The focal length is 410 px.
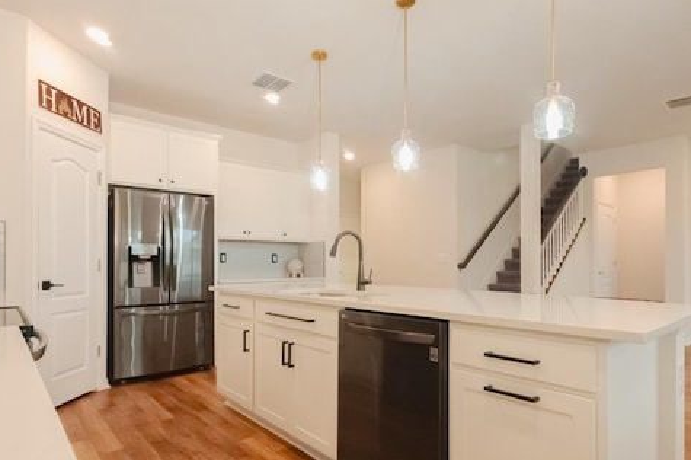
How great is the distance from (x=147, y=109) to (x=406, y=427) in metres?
4.42

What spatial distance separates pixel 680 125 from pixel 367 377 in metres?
5.52

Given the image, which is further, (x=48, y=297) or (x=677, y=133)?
(x=677, y=133)

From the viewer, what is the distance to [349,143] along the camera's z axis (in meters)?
5.92

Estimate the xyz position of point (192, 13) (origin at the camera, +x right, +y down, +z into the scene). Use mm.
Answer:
(-1038, -1460, 2947)

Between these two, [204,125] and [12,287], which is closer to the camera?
[12,287]

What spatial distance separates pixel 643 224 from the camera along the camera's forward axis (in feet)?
24.5

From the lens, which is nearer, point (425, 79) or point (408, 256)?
point (425, 79)

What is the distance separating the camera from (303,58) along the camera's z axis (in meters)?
3.55

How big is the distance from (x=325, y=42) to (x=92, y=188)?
2256 mm

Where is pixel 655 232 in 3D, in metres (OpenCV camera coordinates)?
(5.70, 0.06, 7.37)

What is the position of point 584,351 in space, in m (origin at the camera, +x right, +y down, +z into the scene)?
(0.71, 0.36, 1.17)

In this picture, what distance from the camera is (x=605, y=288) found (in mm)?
6643

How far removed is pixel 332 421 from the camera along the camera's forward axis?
2.03 metres

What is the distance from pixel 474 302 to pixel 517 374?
1.86 ft

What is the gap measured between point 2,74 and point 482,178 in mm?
5562

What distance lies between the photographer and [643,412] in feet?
4.42

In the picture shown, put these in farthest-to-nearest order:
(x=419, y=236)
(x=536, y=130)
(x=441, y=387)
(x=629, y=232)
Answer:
(x=629, y=232), (x=419, y=236), (x=536, y=130), (x=441, y=387)

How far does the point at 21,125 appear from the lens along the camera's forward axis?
2.95 metres

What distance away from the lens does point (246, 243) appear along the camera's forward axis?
517cm

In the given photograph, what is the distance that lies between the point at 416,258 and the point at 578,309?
4.63 metres

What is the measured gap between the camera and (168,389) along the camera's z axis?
3512mm

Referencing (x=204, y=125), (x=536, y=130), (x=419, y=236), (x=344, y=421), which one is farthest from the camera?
(x=419, y=236)
